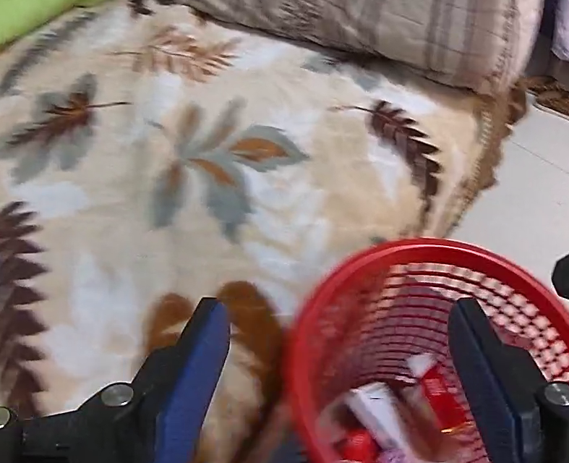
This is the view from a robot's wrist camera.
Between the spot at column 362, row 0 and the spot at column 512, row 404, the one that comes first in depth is the spot at column 512, row 404.
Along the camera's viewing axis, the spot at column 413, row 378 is 14.6 in out.
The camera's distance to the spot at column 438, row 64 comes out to 17.2 in.
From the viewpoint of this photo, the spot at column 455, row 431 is 13.0 in away.
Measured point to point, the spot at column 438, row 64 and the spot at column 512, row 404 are 17.5 in apart.
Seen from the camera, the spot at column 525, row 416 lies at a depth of 2.5 in.
